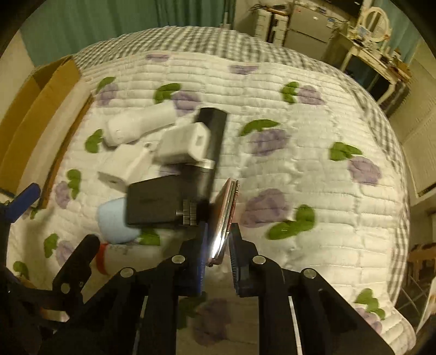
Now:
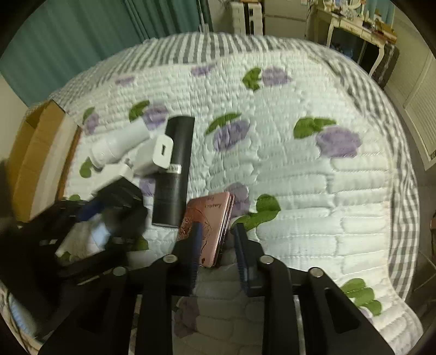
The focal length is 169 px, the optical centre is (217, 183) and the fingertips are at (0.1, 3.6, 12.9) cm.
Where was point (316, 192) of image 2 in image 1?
[347, 211]
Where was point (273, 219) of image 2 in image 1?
[311, 229]
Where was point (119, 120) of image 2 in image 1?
[142, 98]
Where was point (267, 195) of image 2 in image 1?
[307, 206]
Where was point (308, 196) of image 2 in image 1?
[341, 213]
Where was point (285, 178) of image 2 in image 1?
[323, 193]
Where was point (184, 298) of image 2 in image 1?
[207, 305]
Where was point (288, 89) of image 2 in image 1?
[322, 112]
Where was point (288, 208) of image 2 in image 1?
[322, 221]
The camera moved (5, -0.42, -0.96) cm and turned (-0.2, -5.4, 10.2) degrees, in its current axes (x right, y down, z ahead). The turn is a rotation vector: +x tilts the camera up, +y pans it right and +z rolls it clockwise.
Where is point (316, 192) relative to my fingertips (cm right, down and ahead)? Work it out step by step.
In image 1: (347, 211)
Lens distortion: too large to triangulate
Estimated depth: about 11.1 cm
Right of the camera: about 7.5 cm
Down from the camera: about 0.7 cm
Offset = (right, down, depth) - fingertips = (7.5, 0.7, 11.1) - (0.1, 3.6, 12.9) = (7.4, -2.9, -1.8) cm
Between the fingers? no
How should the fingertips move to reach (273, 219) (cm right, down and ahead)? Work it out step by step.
In image 1: (311, 229)
Lens distortion: too large to triangulate
Estimated depth: about 11.6 cm
Right of the camera: about 4.1 cm
Down from the camera: about 2.6 cm
Offset = (right, down, depth) - fingertips = (4.1, 2.6, 11.6) - (0.1, 3.6, 12.9) = (4.0, -1.0, -1.3) cm
Between the fingers? maybe
